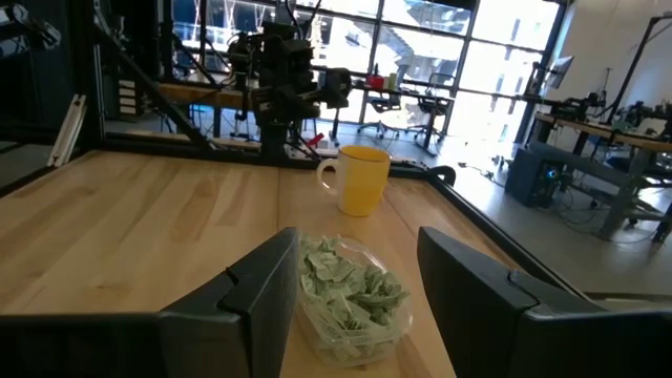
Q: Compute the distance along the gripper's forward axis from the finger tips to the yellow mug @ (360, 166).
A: 40.5 cm
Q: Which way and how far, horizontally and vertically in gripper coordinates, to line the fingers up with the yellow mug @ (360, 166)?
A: right 2.8 cm, down 9.6 cm
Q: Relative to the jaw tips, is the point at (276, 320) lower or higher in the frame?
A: lower
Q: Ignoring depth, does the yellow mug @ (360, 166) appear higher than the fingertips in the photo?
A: yes
